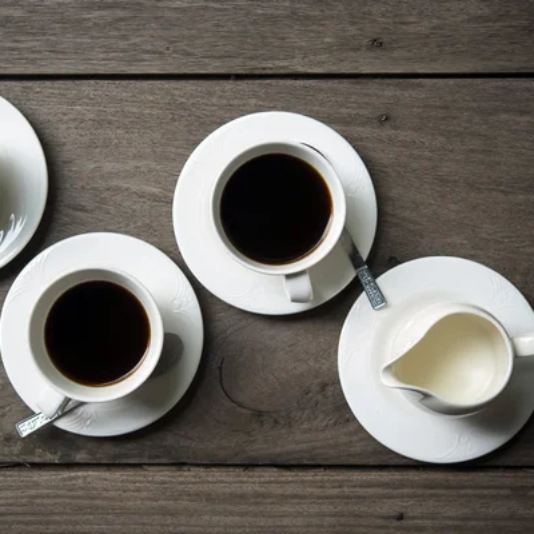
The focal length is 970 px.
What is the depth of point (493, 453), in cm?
68.6
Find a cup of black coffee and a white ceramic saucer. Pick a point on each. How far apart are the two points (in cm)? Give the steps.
Cup of black coffee: at (279, 211), depth ≈ 66.0 cm
White ceramic saucer: at (210, 244), depth ≈ 67.3 cm
Gap in the image plane ≈ 5.2 cm
Depth gap = 67.3 - 66.0 = 1.3 cm
Straight-line distance = √(gap in the image plane² + depth gap²) = √(5.2² + 1.3²) = 5.4 cm
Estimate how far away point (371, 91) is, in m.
0.693
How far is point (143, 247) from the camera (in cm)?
67.4
